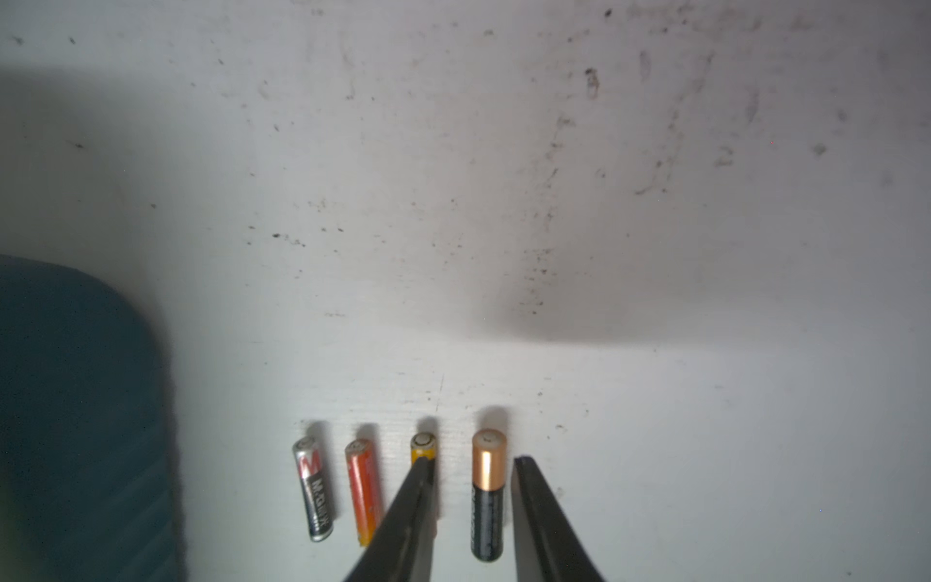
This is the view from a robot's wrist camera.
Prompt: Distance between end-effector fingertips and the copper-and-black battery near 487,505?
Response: 45 millimetres

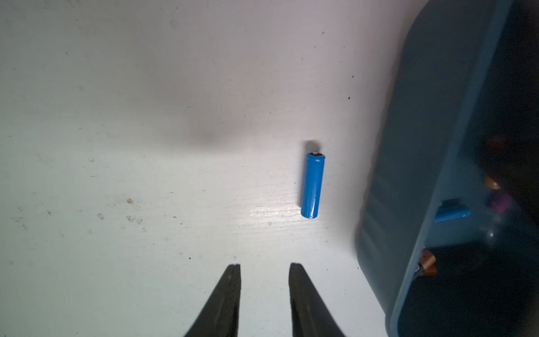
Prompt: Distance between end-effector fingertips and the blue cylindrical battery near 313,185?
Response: 68 millimetres

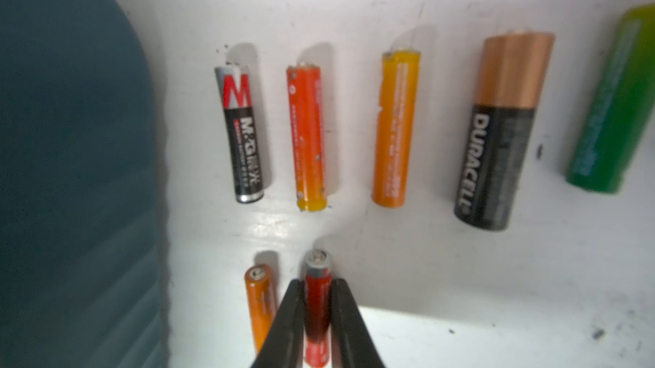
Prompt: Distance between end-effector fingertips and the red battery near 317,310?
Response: 8 millimetres

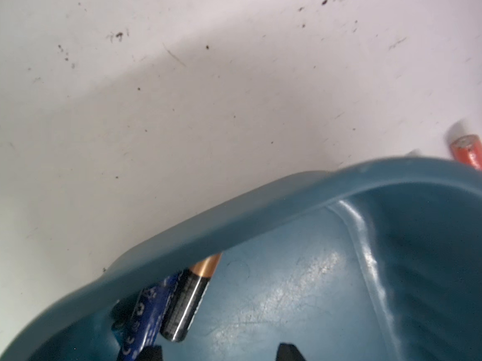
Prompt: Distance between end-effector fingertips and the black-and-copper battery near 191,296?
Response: 32 millimetres

